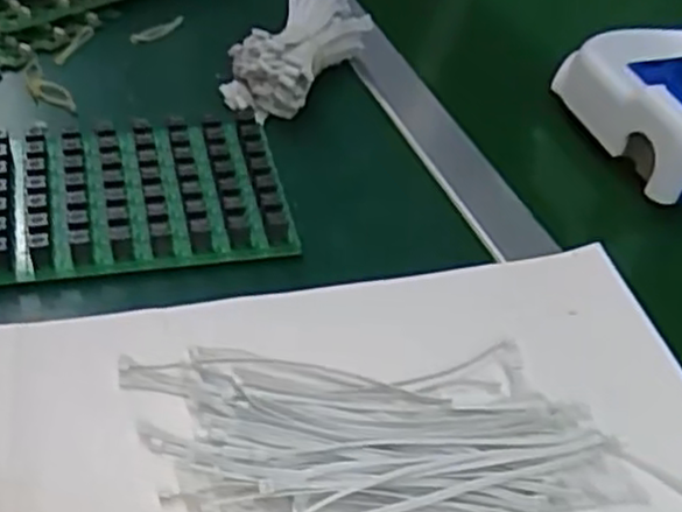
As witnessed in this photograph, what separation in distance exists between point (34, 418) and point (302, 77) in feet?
0.915

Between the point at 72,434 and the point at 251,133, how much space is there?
22.3cm

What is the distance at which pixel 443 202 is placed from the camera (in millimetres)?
514

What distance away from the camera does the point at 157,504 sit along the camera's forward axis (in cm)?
34.5

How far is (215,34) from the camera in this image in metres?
0.622

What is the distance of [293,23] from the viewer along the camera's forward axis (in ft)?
1.910

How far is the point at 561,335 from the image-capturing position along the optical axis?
17.36 inches

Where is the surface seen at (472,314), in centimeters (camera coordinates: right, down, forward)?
(6.8, 3.2, 44.2)

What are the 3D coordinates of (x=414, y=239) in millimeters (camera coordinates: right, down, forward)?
(40, -8, 480)

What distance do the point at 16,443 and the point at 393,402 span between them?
0.575ft

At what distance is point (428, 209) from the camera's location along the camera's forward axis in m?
0.505

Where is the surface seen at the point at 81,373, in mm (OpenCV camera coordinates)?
(-126, 57, 389)

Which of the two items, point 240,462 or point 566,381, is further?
point 566,381

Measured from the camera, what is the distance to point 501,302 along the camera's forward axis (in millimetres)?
452

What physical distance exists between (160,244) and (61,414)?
11.2 centimetres

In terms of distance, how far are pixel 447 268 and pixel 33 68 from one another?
0.322m

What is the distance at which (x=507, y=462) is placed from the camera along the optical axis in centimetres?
36.7

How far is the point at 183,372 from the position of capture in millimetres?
391

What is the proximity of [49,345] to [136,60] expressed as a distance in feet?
0.902

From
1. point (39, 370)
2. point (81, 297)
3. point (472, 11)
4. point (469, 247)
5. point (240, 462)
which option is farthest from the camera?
point (472, 11)

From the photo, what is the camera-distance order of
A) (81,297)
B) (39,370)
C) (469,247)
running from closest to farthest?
(39,370) < (81,297) < (469,247)

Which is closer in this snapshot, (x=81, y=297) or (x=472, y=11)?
(x=81, y=297)

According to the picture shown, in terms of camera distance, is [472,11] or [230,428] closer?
[230,428]
